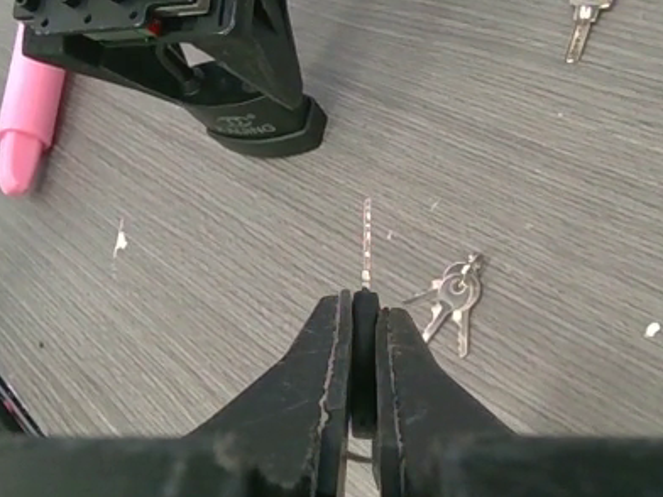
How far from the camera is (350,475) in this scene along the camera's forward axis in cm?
27.9

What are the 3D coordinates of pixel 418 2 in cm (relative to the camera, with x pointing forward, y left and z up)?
(35.6, -4.3, 12.1)

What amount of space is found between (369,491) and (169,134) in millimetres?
237

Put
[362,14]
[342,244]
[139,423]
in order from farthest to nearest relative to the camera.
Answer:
[362,14]
[139,423]
[342,244]

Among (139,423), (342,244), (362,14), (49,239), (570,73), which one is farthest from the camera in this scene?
(49,239)

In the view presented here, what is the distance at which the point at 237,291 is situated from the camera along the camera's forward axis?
13.62 inches

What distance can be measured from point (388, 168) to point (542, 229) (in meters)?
0.08

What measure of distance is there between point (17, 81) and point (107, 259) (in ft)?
0.49

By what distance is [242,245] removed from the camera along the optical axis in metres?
0.36

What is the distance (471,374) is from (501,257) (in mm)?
47

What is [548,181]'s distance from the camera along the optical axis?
281mm

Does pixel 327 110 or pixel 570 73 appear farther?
pixel 327 110

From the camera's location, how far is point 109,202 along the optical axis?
0.42m

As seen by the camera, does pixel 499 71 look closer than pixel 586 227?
No

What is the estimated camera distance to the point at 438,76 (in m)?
0.33

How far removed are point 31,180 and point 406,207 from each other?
26.2 centimetres

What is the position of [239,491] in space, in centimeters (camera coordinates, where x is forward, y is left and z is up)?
(4.0, 0.5, -1.3)

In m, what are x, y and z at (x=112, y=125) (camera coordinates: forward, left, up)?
(0.452, 0.132, 0.075)

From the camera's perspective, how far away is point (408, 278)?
299 millimetres

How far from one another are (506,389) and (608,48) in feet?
0.47

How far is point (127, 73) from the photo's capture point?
1.031 feet

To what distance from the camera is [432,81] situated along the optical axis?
0.33 metres

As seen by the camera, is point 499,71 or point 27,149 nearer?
point 499,71
